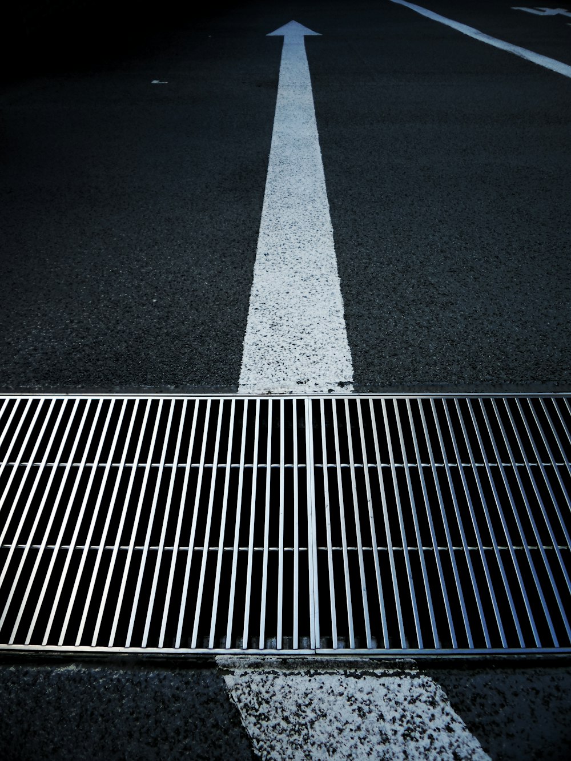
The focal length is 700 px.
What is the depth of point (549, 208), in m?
2.21
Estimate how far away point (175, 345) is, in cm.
179.9
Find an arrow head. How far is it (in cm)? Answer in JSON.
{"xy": [292, 31], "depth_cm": 476.8}
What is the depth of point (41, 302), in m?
1.91
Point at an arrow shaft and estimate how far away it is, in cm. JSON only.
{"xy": [294, 254], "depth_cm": 205.2}
